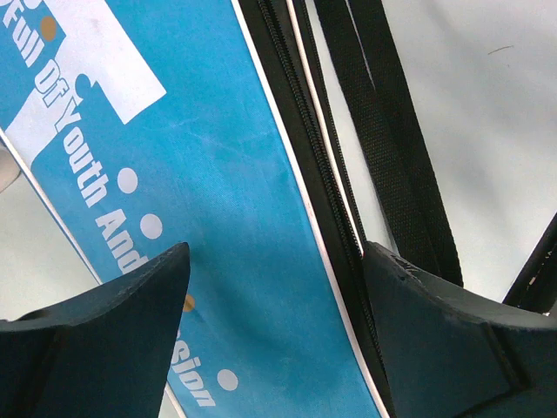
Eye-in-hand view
Before grasping, the arm should get the black strap at (378, 96) into the image centre. Should the camera yaw left or right? right
If the image were rotated by four quarter turns, would the black strap at (378, 96) sit on the left or right? right
